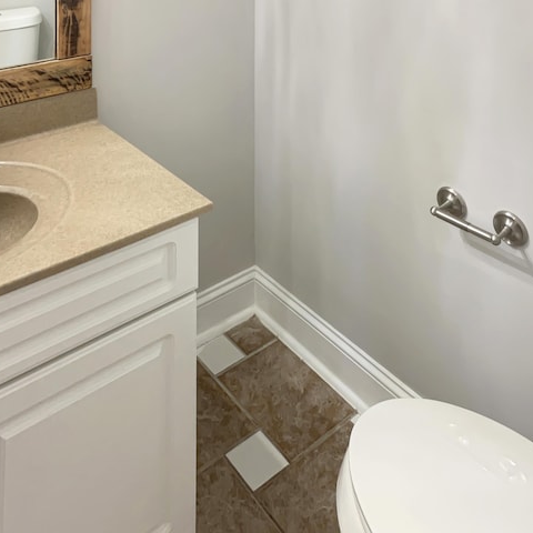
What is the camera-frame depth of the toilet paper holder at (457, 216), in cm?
118.6
